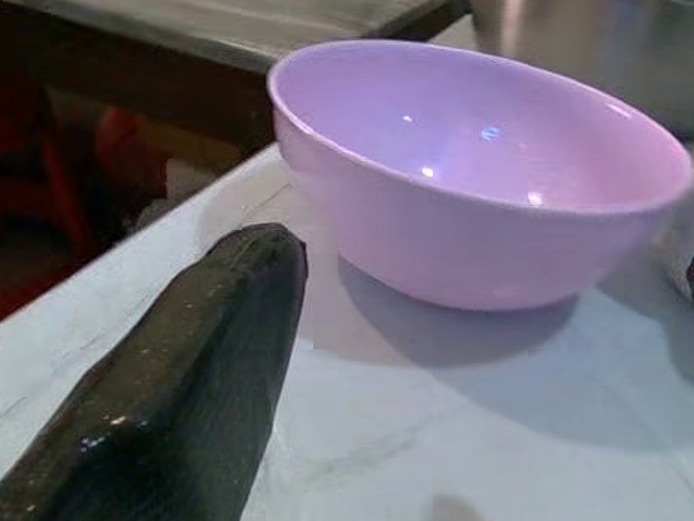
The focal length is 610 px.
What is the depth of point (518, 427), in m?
0.175
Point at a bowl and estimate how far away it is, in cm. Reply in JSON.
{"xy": [481, 181], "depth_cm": 27.2}
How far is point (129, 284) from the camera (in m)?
0.197
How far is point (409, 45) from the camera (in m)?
0.256
